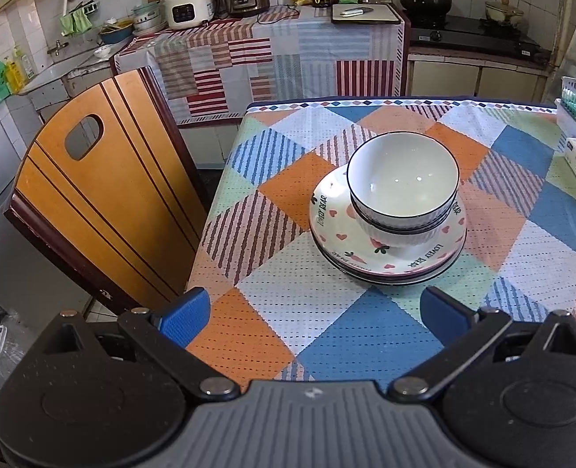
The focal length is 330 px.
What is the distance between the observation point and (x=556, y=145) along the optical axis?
1.617 ft

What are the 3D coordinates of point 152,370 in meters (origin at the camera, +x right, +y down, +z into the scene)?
(-0.030, 0.031, 0.065)

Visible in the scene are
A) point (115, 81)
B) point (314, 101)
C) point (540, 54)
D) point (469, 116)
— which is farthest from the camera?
point (540, 54)

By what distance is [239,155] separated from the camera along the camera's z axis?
582mm

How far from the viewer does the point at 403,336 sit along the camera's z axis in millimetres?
332

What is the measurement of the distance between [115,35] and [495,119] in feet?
5.84

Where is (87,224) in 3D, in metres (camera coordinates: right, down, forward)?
(-0.321, -0.010, 0.458)

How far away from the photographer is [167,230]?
0.67 meters

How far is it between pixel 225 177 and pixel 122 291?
0.870 feet

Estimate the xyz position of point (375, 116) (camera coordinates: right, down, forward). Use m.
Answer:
(0.173, -0.234, 0.612)

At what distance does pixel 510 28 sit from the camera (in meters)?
1.08

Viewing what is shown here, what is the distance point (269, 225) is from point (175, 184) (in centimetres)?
31.9

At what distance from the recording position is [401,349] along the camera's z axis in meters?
0.32

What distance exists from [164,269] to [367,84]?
1.14 metres

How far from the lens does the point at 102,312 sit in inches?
50.78

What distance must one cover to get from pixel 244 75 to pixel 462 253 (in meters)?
1.25

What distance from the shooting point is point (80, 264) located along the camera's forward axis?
42.2cm

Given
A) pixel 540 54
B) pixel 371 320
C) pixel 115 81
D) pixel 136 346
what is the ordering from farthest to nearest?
pixel 540 54 > pixel 115 81 > pixel 371 320 > pixel 136 346

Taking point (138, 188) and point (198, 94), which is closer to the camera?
point (138, 188)

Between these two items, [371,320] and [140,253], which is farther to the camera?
[140,253]

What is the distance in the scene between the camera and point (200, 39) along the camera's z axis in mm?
1199

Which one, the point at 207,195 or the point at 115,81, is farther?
the point at 207,195

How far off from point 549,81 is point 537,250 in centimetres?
130.7
